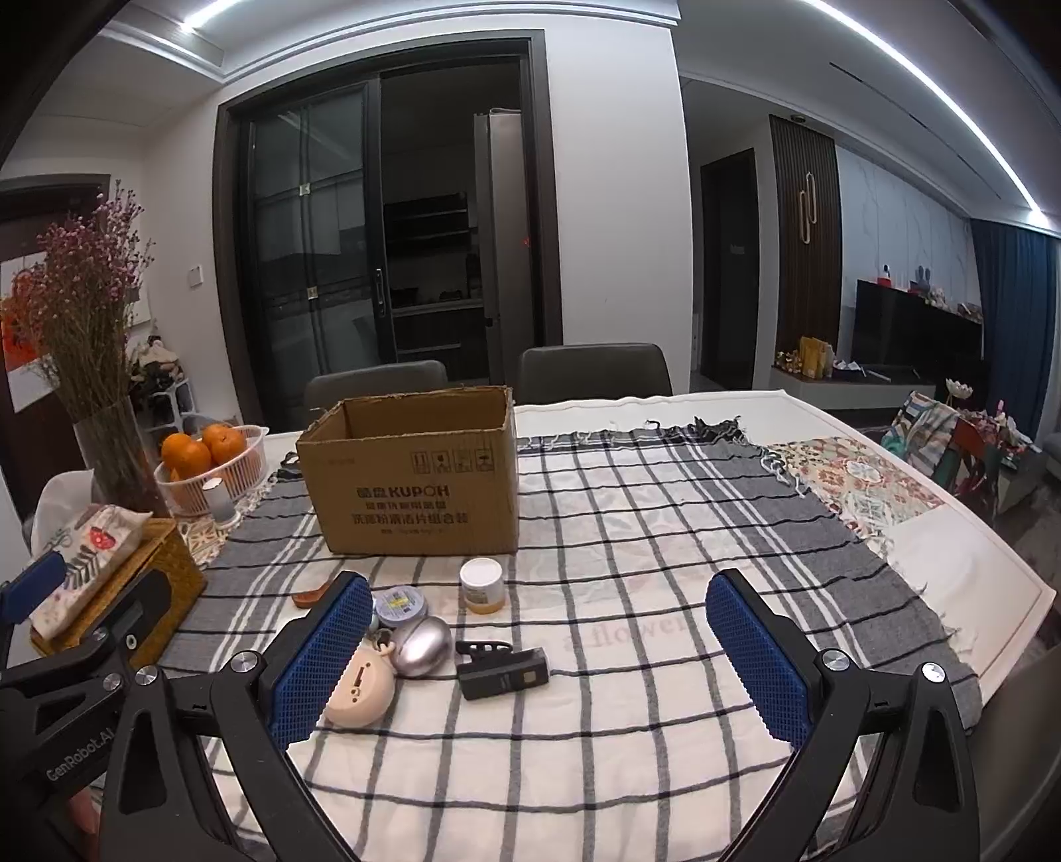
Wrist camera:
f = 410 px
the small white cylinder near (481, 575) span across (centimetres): 3.9
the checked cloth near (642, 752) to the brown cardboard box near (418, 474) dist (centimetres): 31.6
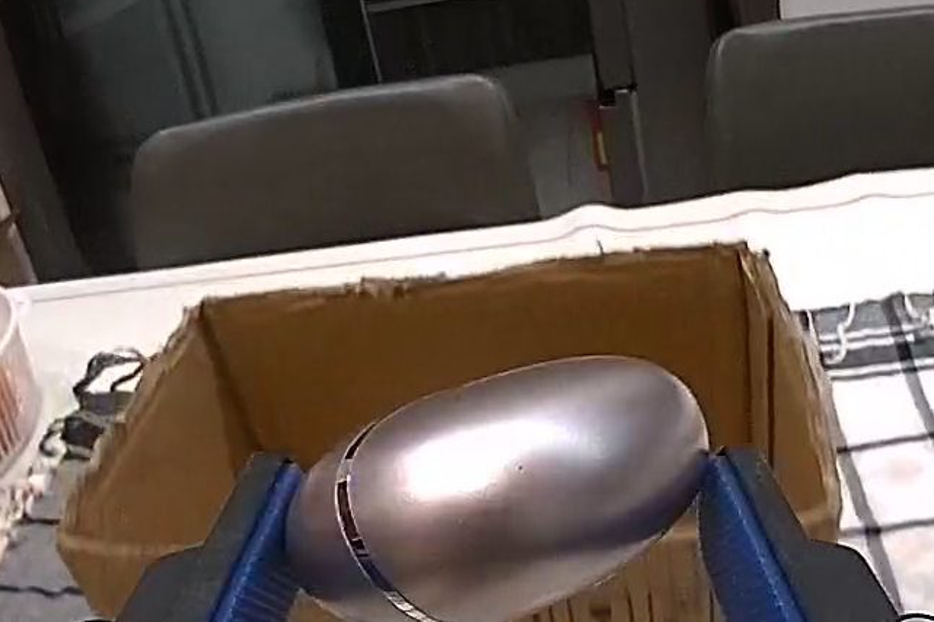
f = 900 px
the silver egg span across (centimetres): 2.6
